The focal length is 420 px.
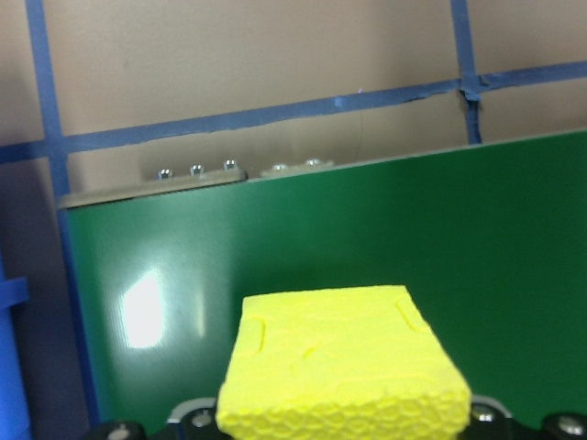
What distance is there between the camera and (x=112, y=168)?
24.5 cm

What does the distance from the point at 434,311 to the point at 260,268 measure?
76mm

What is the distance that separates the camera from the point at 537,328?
182 mm

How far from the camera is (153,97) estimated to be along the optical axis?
24.5 centimetres

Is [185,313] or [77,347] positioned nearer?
[185,313]

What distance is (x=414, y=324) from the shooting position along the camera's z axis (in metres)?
0.134

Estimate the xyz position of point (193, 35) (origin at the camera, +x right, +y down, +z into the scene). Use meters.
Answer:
(-0.060, -0.107, 0.245)

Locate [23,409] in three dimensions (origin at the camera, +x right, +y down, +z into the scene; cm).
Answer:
(-15.4, 10.6, 23.7)

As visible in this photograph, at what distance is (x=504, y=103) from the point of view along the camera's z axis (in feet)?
0.819

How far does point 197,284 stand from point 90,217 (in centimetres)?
5.3

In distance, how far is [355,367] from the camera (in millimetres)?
115

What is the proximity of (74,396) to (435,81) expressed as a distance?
28.0cm

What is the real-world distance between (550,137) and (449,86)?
82 mm

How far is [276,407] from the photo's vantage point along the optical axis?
0.339 feet

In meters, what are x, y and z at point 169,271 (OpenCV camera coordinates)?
(-0.053, 0.021, 0.177)

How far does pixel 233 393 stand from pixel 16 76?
23.7cm

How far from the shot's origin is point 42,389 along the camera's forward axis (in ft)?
0.808

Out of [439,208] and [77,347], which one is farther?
[77,347]

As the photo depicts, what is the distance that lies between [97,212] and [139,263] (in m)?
0.028

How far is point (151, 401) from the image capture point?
0.180 meters
